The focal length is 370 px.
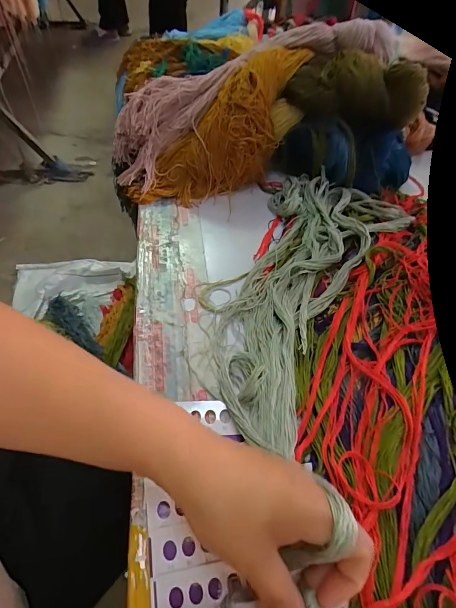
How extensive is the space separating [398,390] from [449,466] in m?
0.07

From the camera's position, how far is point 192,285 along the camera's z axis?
0.43m

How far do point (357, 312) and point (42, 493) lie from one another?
403 millimetres

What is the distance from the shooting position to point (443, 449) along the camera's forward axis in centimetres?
29.2

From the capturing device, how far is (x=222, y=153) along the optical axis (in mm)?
492

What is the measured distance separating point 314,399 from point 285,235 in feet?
0.74

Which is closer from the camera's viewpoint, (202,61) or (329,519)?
(329,519)

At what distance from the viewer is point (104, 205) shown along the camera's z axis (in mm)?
1383

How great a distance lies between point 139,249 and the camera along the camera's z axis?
1.483ft

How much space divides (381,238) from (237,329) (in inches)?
8.43

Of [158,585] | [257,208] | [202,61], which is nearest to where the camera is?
[158,585]

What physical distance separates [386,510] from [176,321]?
0.25 meters

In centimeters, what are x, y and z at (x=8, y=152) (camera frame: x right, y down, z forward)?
(-86.6, -59.6, 144.2)

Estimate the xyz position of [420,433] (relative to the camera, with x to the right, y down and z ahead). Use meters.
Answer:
(0.158, 0.107, 0.300)

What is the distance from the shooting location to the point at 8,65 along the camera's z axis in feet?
5.00

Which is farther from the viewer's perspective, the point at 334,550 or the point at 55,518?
the point at 55,518

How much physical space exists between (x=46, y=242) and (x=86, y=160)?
42.6 centimetres

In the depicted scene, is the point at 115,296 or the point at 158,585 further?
the point at 115,296

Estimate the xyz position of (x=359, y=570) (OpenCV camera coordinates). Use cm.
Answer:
(7.5, 15.3, 21.0)

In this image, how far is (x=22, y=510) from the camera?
1.338ft

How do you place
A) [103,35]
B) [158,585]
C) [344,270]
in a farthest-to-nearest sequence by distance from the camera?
1. [103,35]
2. [344,270]
3. [158,585]

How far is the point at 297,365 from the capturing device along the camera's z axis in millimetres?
357

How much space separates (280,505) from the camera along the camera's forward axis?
0.689ft
